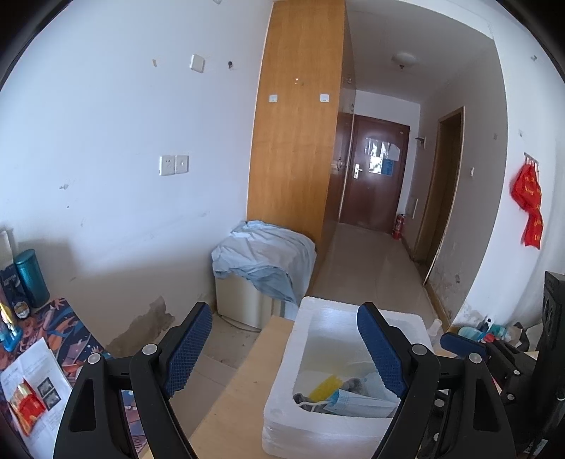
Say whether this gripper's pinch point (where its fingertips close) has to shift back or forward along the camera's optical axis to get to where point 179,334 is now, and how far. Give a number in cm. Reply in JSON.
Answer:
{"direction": "back", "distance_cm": 4.7}

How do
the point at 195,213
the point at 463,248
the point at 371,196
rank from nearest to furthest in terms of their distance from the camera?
the point at 195,213, the point at 463,248, the point at 371,196

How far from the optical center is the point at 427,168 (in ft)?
8.08

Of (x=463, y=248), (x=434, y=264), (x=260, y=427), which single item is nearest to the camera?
(x=260, y=427)

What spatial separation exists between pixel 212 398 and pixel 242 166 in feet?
4.66

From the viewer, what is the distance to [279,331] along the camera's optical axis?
0.42 meters

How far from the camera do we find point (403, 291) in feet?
6.41

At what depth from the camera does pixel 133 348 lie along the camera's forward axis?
0.75 meters

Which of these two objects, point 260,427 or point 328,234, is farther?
point 328,234

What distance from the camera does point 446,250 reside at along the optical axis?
5.571ft

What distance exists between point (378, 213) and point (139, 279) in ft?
12.24

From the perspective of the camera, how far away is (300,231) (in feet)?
5.12

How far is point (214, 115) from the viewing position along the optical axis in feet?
3.17

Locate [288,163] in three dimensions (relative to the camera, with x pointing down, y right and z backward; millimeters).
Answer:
(-561, 33, -1409)

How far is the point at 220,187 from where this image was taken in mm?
1220

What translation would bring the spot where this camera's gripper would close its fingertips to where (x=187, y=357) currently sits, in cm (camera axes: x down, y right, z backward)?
(1.6, -4.3, 4.8)

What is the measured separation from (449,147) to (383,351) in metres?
3.01

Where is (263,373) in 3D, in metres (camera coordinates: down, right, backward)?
(0.214, -0.033, -0.322)

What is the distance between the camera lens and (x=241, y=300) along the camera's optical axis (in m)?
1.29

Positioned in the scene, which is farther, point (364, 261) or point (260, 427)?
point (364, 261)

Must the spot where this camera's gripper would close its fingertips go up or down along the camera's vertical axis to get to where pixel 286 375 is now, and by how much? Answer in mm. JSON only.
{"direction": "down", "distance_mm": 80}

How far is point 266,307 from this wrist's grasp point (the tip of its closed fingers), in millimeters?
1192

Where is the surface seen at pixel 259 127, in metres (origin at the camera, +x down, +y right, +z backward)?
(-0.835, -0.175, -1.372)

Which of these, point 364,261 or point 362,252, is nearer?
point 364,261

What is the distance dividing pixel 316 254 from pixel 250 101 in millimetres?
1186

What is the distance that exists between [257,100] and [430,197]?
233.6 cm

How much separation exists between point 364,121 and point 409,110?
35.36 inches
